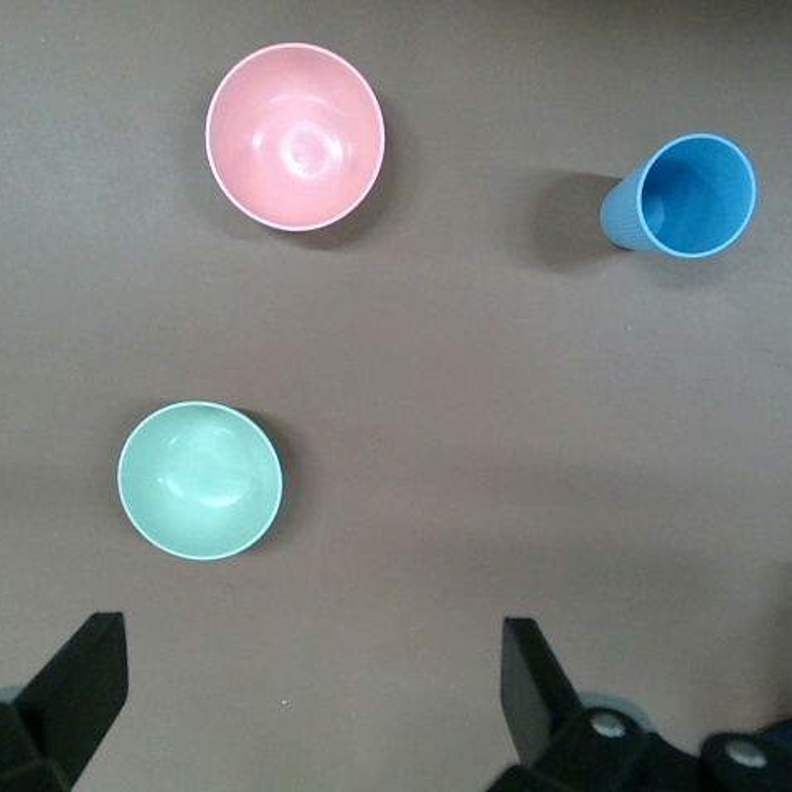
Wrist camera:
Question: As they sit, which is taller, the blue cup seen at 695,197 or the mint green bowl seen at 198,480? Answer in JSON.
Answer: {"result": "blue cup"}

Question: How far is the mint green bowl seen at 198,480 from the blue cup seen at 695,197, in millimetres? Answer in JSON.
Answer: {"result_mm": 475}

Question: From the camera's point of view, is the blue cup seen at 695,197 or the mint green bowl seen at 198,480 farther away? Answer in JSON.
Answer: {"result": "mint green bowl"}

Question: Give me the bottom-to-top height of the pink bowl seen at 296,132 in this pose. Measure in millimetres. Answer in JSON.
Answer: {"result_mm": 42}

